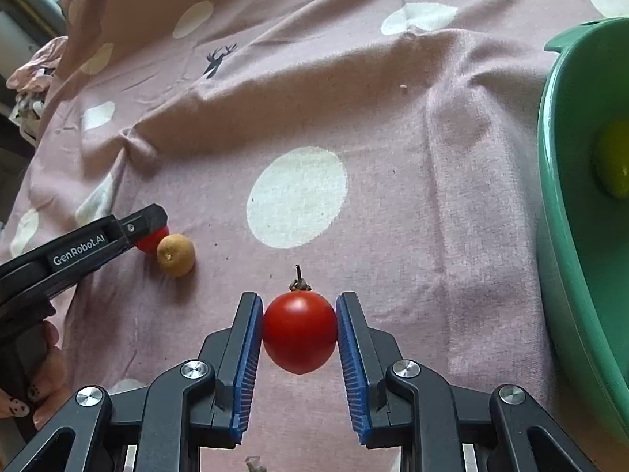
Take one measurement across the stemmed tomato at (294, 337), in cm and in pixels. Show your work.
Real size ≈ 3.0 cm
Opposite edges: (276, 364), (323, 296)
Size in the image = √((323 − 276)² + (364 − 296)²) = 83 px
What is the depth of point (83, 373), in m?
0.204
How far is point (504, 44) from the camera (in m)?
0.182
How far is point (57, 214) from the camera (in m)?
0.324
